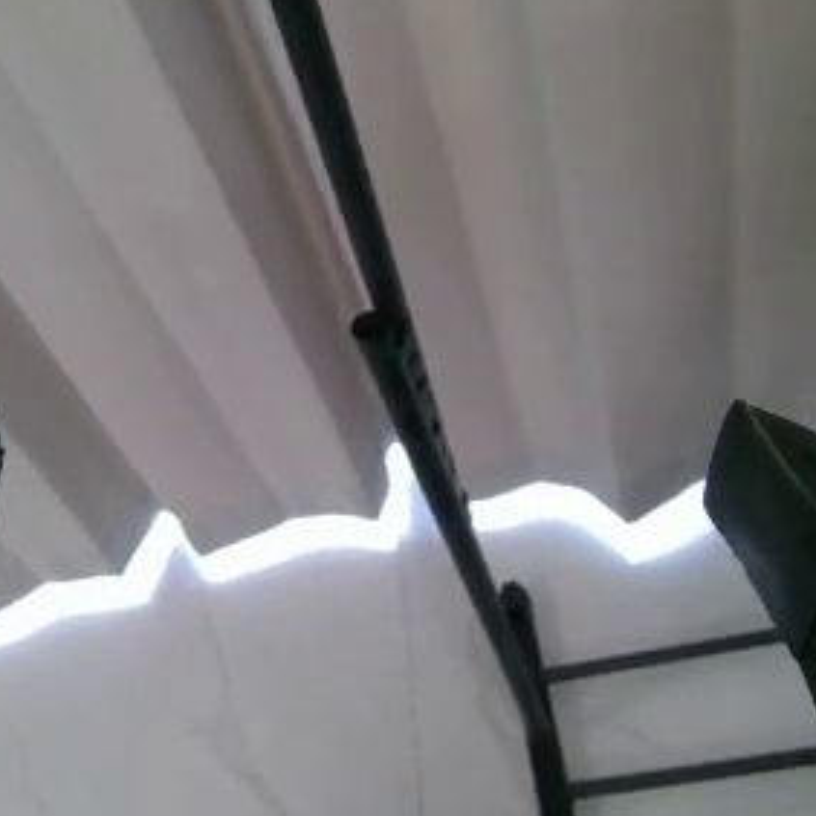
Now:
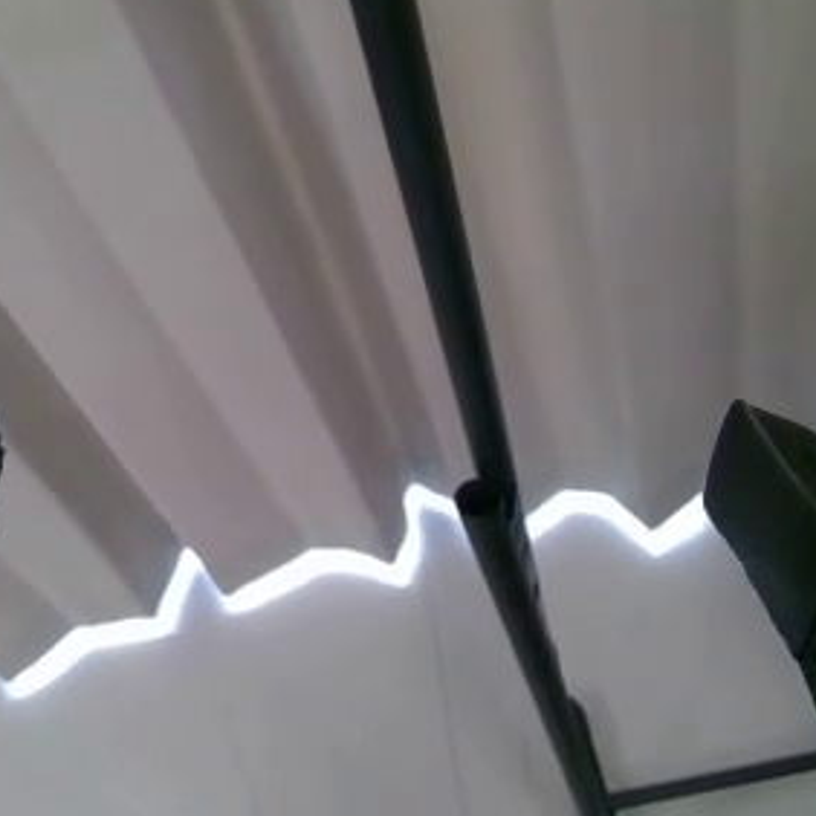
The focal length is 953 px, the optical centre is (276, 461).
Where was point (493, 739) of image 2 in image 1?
[443, 622]
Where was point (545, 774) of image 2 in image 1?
[489, 653]
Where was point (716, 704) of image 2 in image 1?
[651, 591]
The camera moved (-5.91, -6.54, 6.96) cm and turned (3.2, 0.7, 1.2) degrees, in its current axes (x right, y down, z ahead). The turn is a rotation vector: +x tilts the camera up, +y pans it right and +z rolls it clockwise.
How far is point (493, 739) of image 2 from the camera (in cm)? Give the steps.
In image 1: (443, 622)
Lens distortion: small
Without the rotation = (443, 622) rotated by (-3.2, -0.7, -1.2) degrees = (437, 673)
Shift in y = 673 - 739 = -66 px
Pixels from centre = 673 - 461 = 212 px
Depth = (focal length * move down - pixels from centre * move ahead) / shift = (953 * (-6.54) - 212 * 6.96) / (-66) = (-6232.62 - 1475.52) / (-66) = -7708.14 / (-66) = 116.8 cm
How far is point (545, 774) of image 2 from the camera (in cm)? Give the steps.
In image 1: (489, 653)
Lens distortion: small
Without the rotation = (489, 653) rotated by (-3.2, -0.7, -1.2) degrees = (484, 704)
Shift in y = 704 - 774 = -70 px
Pixels from centre = 704 - 461 = 243 px
Depth = (focal length * move down - pixels from centre * move ahead) / shift = (953 * (-6.54) - 243 * 6.96) / (-70) = (-6232.62 - 1691.28) / (-70) = -7923.9 / (-70) = 113.2 cm
